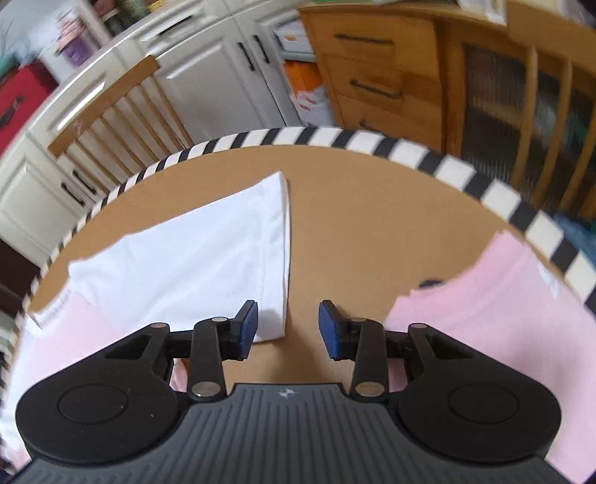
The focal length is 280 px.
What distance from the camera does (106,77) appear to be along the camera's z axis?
0.636 meters

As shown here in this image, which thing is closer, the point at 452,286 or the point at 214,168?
the point at 452,286

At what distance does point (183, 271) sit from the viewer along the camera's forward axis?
0.201 m

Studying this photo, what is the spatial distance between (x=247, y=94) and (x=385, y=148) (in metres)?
0.925

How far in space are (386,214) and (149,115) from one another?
86.8cm

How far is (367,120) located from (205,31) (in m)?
0.644

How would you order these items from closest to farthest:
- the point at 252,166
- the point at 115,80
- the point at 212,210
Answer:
1. the point at 212,210
2. the point at 252,166
3. the point at 115,80

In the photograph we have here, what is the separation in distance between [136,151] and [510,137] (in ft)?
3.449

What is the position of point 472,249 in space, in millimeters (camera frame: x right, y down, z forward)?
(119, 1, 156)

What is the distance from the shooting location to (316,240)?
19.6 cm

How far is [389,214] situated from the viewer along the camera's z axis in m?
0.190

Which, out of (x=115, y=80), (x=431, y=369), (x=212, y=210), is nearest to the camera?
(x=431, y=369)

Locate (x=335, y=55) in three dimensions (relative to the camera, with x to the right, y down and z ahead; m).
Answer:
(0.116, -0.507, 0.597)

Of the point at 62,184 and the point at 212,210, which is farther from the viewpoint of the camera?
the point at 62,184

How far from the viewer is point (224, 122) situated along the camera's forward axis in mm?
974

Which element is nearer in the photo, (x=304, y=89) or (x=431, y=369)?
(x=431, y=369)

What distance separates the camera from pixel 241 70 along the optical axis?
87.7 cm

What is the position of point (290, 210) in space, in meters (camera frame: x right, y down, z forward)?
(-0.001, -0.029, 0.217)

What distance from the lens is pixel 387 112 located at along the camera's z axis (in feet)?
2.052

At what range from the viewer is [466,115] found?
0.460 metres

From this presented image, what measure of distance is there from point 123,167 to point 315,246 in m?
0.881

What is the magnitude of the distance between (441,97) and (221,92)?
2.534 ft

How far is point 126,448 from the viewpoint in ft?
0.113
